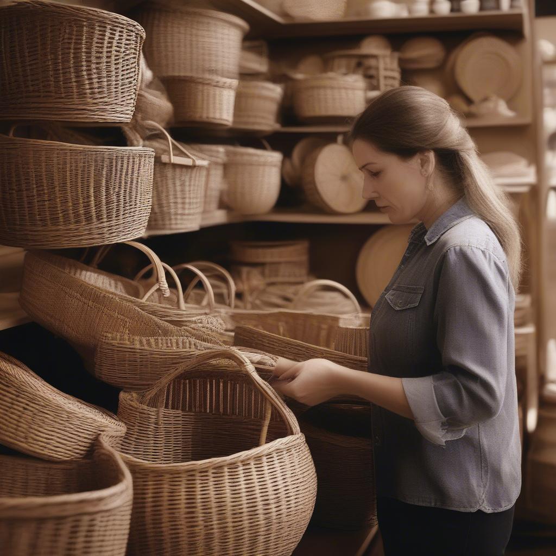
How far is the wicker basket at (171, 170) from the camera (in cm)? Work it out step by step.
Opposite edges: (152, 121), (160, 233)
Physical size ≈ 37.7 cm
Size in pixels = √((160 − 152)² + (233 − 121)²) = 112 px
Focal length ≈ 690 px
Distance = focal length × physical size ÷ size in pixels = 690 × 37.7 ÷ 112 = 232.3 cm
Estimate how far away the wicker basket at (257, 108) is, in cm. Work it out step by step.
Opposite edges: (257, 80), (258, 130)
Physical size ≈ 22.9 cm
Size in pixels = √((258 − 257)² + (130 − 80)²) = 50 px
Distance = focal length × physical size ÷ size in pixels = 690 × 22.9 ÷ 50 = 316.0 cm
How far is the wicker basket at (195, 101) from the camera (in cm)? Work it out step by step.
Opposite edges: (161, 81), (238, 85)
Physical size ≈ 28.5 cm
Size in pixels = √((238 − 161)² + (85 − 81)²) = 77 px
Distance = focal length × physical size ÷ size in pixels = 690 × 28.5 ÷ 77 = 255.4 cm
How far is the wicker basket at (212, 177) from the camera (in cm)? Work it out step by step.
Opposite edges: (202, 144), (215, 212)
Physical size ≈ 28.1 cm
Size in pixels = √((215 − 202)² + (212 − 144)²) = 69 px
Distance = focal length × physical size ÷ size in pixels = 690 × 28.1 ÷ 69 = 281.0 cm
